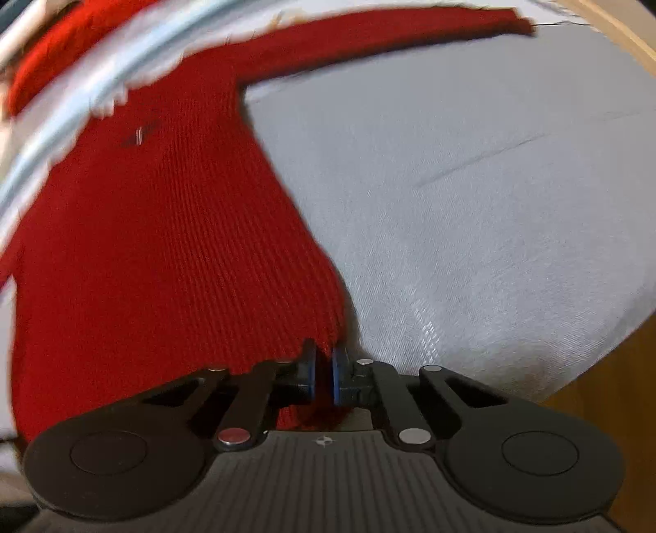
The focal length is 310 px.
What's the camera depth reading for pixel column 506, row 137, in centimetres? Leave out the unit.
21.7
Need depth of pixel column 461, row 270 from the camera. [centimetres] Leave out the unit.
19.2
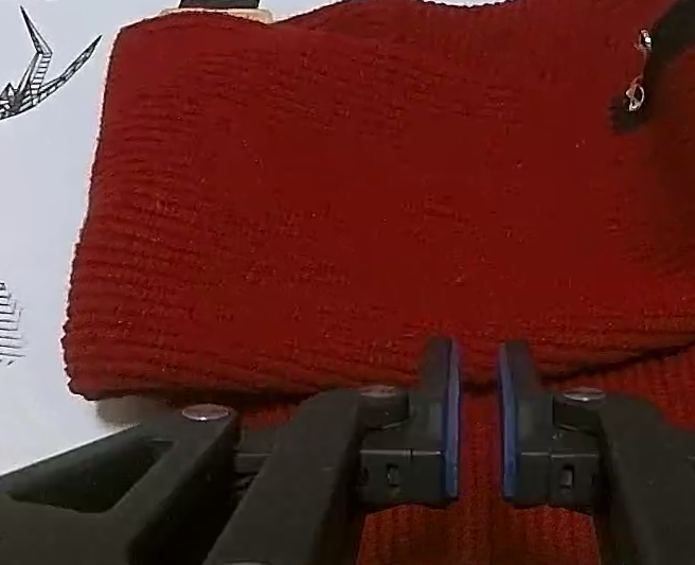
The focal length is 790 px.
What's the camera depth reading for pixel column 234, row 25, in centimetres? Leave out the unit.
32.8
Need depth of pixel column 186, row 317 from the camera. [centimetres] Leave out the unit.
25.7
